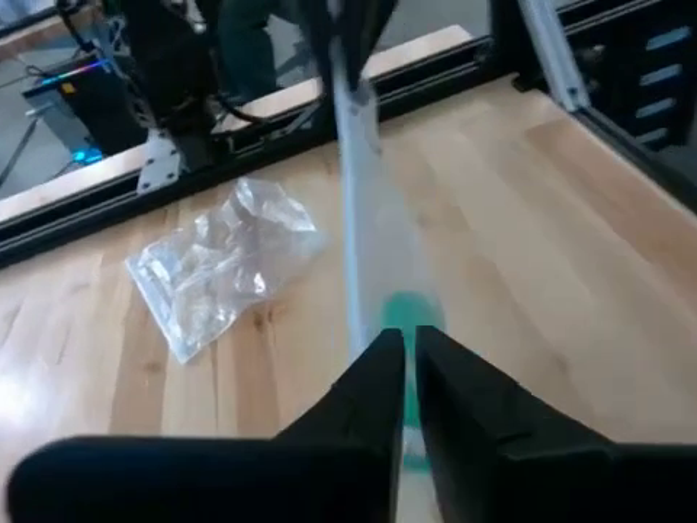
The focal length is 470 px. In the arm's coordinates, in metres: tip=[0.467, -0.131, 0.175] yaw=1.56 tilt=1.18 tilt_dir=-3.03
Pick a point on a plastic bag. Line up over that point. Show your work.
Plastic bag: at (217, 268)
Going straight down, the gripper lands: below the picture
Error right in the picture ≈ -0.196 m
Error up in the picture ≈ 0.246 m
Picture right, in the arm's axes = (cos(yaw), sin(yaw)) = (cos(1.56), sin(1.56)) = (0.011, 1.000)
Picture up, in the arm's axes = (-sin(yaw), cos(yaw)) = (-1.000, 0.011)
Move = error right × picture right + error up × picture up = -0.196 × (0.011, 1.000) + 0.246 × (-1.000, 0.011) = (-0.248, -0.193) m
Goal = tip + move = (0.467, -0.131) + (-0.248, -0.193) = (0.219, -0.324) m
Length of the move = √((-0.248)² + (-0.193)²) = 0.314 m
Lined up before moving (within 0.02 m)? 0.314 ≥ 0.02, so no
